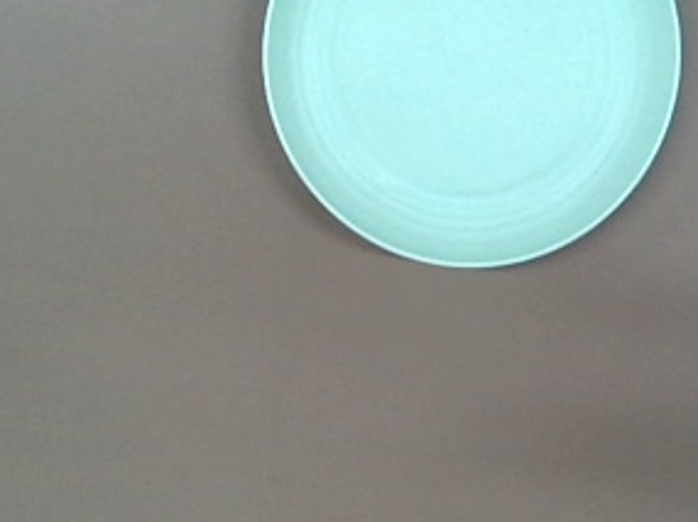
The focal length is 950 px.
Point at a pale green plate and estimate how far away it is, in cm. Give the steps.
Location: (471, 57)
Edge pixels: (265, 53), (679, 53)
Size in pixels = 679 − 265 = 414 px
True size ≈ 22.4 cm
Depth = focal length × true size ÷ size in pixels = 950 × 22.4 ÷ 414 = 51.4 cm
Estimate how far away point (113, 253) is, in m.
0.551
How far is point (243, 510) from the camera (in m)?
0.591
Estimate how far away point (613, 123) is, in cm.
53.4
